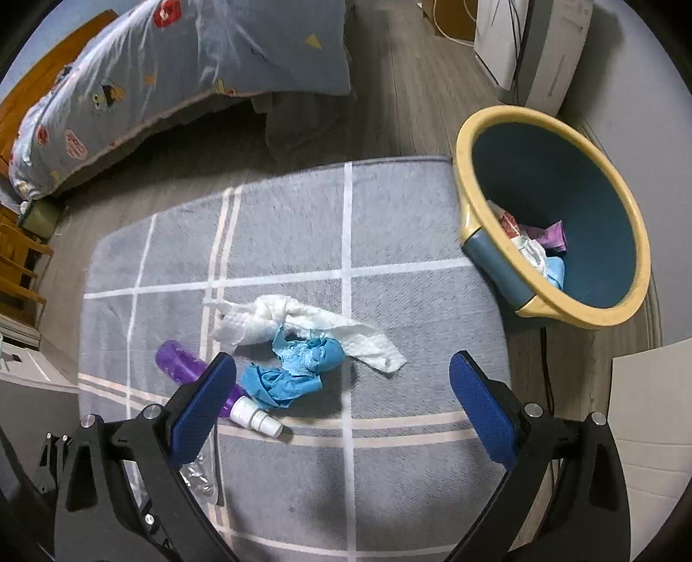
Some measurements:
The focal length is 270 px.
estimated depth of the surface at (237, 443) - 7 inches
depth at the purple bottle located at (182, 361) - 7 inches
shallower of the surface at (533, 380) and the surface at (264, 247) - the surface at (264, 247)
range to the surface at (426, 427) - 6 inches
closer one (the surface at (180, 396), the surface at (334, 387)) - the surface at (180, 396)
